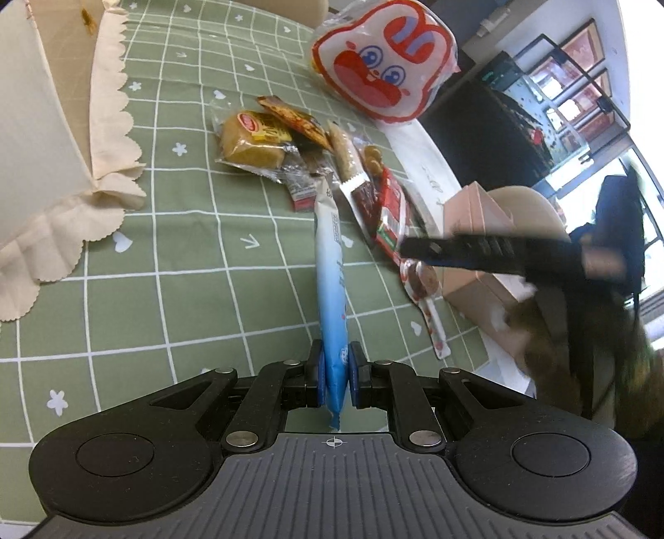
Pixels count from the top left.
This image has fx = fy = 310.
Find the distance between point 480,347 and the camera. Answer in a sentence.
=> It's roughly 35 cm from the lens.
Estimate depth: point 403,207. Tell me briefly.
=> Approximately 36 cm.
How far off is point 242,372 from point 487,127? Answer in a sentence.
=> I get 230 cm.
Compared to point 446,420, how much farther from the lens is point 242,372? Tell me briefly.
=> Close to 10 cm.
